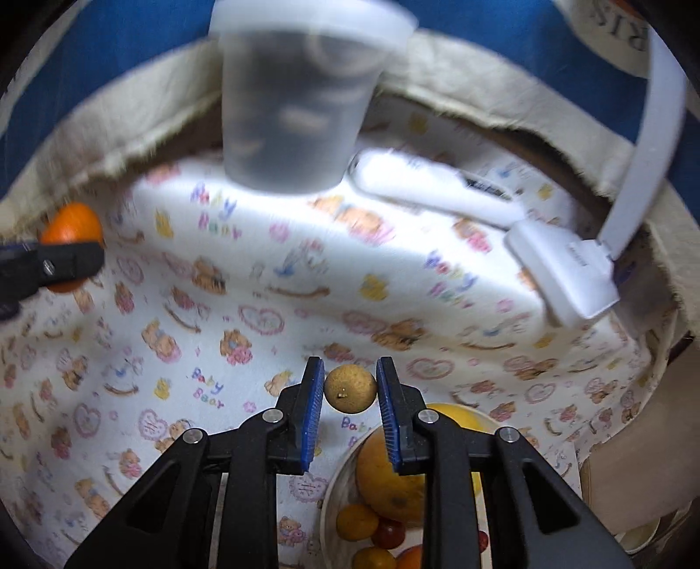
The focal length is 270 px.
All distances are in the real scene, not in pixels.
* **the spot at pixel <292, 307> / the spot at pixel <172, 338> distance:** 5.2 inches
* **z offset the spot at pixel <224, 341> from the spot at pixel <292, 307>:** 1.5 inches
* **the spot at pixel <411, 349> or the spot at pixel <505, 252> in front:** The spot at pixel <505, 252>
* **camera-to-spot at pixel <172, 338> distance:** 8.0 inches
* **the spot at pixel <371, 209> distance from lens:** 5.6 inches
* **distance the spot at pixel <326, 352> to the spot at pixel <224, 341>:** 3.5 inches
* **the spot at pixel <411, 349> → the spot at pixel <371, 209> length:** 3.9 inches
